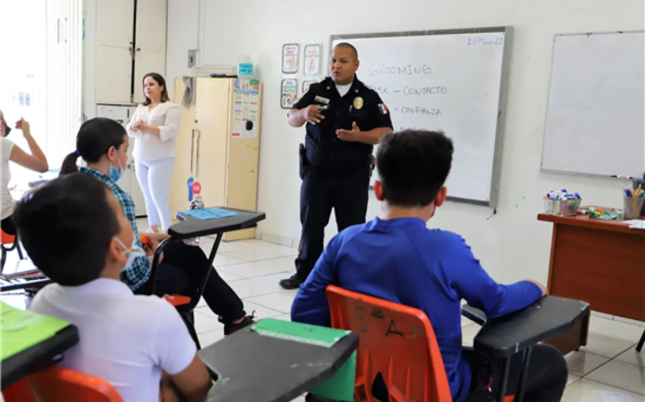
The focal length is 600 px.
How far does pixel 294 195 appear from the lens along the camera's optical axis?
216 inches

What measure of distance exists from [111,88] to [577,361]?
504 cm

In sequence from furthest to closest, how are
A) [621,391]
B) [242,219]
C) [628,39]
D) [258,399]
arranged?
[628,39], [621,391], [242,219], [258,399]

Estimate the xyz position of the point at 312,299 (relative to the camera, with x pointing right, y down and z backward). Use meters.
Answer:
(-0.03, 0.25, -1.52)

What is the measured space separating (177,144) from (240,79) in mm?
1047

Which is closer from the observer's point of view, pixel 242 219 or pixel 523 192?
pixel 242 219

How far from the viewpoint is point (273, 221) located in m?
5.68

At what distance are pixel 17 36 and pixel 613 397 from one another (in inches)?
218

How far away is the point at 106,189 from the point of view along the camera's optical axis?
1.10 metres

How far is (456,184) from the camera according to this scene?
4328 mm

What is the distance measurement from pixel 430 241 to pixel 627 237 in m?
1.78

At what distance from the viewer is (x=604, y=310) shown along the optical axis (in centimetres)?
284

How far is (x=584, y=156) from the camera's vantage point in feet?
12.1

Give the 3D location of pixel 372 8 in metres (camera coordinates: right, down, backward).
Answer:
(0.40, -1.52, -4.78)

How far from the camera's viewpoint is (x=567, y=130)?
12.3 feet

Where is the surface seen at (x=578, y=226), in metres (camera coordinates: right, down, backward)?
(1.22, 0.12, -2.87)

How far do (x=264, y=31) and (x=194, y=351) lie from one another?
4.93 metres

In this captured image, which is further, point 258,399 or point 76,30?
point 76,30

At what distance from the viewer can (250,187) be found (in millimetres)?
5719

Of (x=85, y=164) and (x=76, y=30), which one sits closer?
(x=85, y=164)

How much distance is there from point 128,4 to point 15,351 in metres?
5.99

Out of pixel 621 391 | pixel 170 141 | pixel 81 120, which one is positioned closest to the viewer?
pixel 621 391

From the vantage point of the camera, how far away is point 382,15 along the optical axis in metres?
4.71
